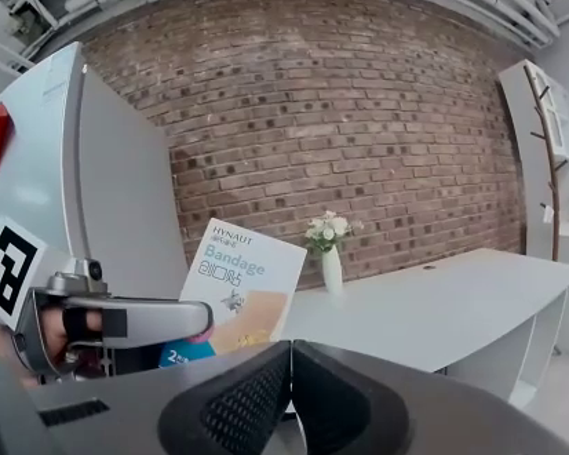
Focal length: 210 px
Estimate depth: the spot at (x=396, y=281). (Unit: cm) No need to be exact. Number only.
77
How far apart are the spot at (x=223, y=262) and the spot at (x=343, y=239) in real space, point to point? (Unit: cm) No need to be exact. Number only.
79
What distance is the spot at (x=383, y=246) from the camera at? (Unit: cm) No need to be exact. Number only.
90
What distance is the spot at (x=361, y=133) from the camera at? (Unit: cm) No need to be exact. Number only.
88
